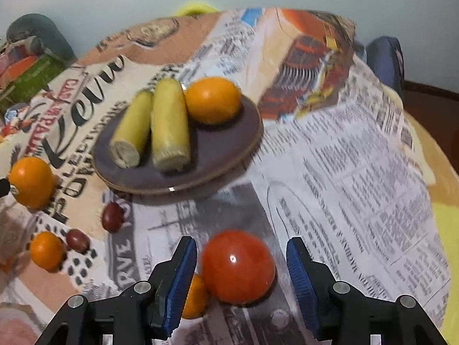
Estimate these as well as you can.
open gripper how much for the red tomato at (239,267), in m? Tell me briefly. The width of the red tomato at (239,267) is 0.046 metres.
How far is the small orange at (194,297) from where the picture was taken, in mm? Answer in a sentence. The small orange at (194,297) lies at roughly 133 millimetres from the camera.
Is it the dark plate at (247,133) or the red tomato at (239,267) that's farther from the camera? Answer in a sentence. Of the dark plate at (247,133) and the red tomato at (239,267), the one with the larger depth is the dark plate.
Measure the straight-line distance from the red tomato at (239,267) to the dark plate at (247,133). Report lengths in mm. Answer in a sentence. A string stretched from the red tomato at (239,267) to the dark plate at (247,133) would measure 142 millimetres.
